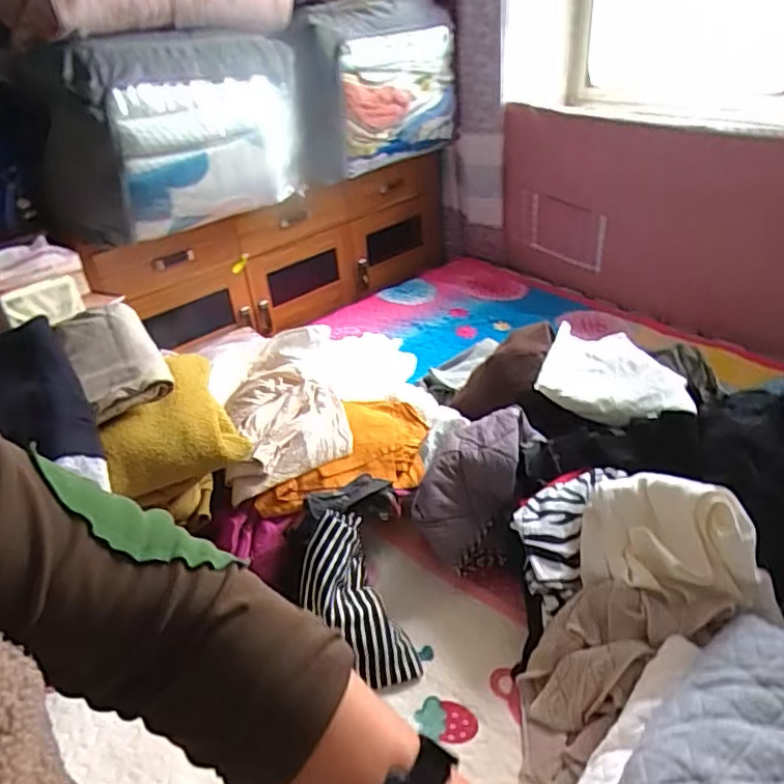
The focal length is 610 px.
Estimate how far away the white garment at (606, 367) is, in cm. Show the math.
Edges: (550, 345), (697, 412)
Real span ≈ 32.0 cm
Span in the image = √((697 − 550)² + (412 − 345)²) = 162 px
Depth = focal length × real span / span in the image = 610 × 32.0 / 162 = 120.5 cm
